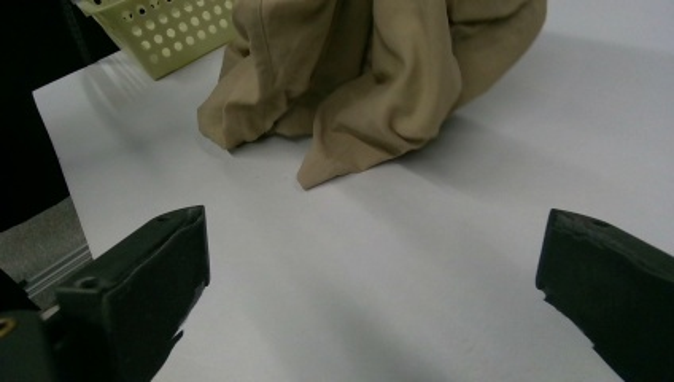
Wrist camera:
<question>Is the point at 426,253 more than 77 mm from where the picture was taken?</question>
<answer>yep</answer>
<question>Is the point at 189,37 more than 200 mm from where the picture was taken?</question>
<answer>yep</answer>
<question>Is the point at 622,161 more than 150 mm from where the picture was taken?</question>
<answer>yep</answer>
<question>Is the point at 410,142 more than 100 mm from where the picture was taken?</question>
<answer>yep</answer>
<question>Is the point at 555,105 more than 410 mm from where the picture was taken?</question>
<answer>nope</answer>
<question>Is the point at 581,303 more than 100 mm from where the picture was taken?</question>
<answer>nope</answer>
